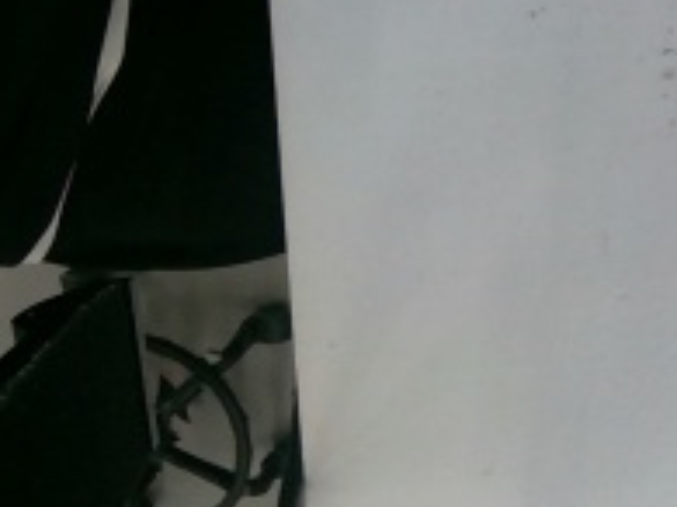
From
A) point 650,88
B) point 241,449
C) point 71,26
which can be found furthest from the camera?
point 241,449

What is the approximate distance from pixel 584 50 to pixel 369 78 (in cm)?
10.1

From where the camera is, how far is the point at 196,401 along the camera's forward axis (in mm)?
1199

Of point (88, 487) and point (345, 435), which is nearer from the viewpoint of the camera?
point (88, 487)

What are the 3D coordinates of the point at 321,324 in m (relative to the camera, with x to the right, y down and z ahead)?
(-0.008, 0.037, 0.392)

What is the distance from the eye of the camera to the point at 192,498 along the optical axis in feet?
4.15

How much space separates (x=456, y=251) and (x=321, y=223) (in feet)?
0.23

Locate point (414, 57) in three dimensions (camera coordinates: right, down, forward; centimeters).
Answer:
(3.6, -9.1, 35.0)

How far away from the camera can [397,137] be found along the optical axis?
1.184ft

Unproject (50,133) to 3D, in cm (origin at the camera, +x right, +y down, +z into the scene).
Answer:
(-16.2, -6.8, 44.8)

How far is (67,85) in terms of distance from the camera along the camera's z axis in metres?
0.44

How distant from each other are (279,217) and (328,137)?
183mm

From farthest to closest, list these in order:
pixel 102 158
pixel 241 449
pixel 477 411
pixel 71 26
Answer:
pixel 241 449, pixel 102 158, pixel 71 26, pixel 477 411

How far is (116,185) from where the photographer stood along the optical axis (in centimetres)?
51.3

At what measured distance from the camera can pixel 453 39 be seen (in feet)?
1.13

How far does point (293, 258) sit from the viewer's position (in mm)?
385

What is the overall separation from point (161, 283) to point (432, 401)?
33.12 inches

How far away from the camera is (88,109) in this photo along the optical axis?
1.499ft

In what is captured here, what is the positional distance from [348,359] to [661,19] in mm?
225

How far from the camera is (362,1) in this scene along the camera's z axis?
34.6cm

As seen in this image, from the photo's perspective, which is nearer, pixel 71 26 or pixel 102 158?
pixel 71 26

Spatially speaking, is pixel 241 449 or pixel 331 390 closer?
pixel 331 390

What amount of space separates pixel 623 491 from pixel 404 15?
27.3cm
